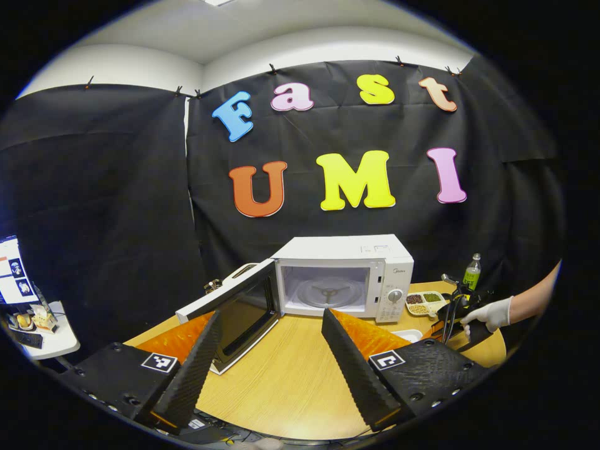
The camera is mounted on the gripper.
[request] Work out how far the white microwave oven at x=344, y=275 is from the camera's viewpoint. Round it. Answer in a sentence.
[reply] Relative to the camera, the white microwave oven at x=344, y=275 sits at a depth of 67 cm.
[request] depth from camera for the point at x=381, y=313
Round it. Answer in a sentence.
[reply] The point at x=381, y=313 appears at a camera distance of 49 cm.
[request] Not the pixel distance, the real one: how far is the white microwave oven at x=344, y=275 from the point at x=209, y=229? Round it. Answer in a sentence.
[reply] A string stretched from the white microwave oven at x=344, y=275 to the point at x=209, y=229 would measure 73 cm.
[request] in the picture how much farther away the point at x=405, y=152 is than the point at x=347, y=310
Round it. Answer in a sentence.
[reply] The additional distance from the camera to the point at x=405, y=152, beyond the point at x=347, y=310, is 22 cm.
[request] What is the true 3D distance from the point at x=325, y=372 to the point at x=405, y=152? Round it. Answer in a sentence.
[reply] Measured in 3D, the distance from the point at x=325, y=372 to the point at x=405, y=152 is 96 cm.
